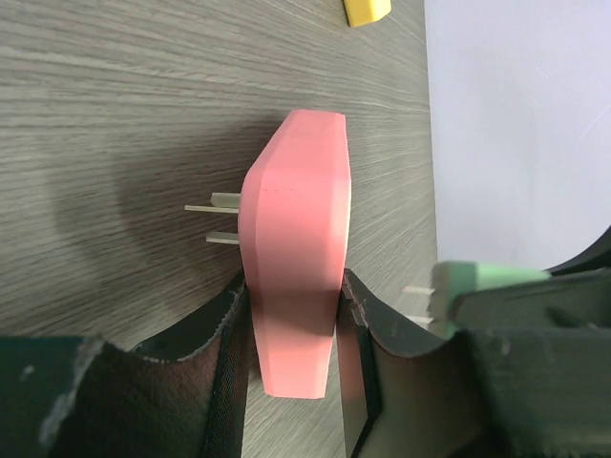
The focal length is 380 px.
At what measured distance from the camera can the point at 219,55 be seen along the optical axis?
17.2cm

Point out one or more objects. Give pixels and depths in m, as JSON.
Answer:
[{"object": "socket", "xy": [296, 239], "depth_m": 0.104}, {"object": "green plug", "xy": [482, 281], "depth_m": 0.154}]

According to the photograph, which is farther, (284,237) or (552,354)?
(284,237)

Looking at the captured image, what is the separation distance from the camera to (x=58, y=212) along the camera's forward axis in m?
0.11

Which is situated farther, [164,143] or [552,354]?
[164,143]

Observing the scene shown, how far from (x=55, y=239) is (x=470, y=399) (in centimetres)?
11.9

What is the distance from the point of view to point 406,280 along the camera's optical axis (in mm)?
424

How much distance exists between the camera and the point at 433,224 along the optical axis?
0.54m

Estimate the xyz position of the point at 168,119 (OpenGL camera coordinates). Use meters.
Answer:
(-0.055, 0.044, -0.148)

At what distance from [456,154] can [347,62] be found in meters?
0.33

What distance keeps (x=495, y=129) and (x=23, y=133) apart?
555mm

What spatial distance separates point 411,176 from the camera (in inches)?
17.44

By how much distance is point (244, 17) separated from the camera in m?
0.19

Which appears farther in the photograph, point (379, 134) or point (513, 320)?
point (379, 134)

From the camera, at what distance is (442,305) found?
0.524 feet

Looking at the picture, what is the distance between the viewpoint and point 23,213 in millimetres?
105

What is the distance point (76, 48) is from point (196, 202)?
6.8 cm

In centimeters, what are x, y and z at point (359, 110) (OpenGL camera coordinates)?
(4.4, 10.0, -30.9)
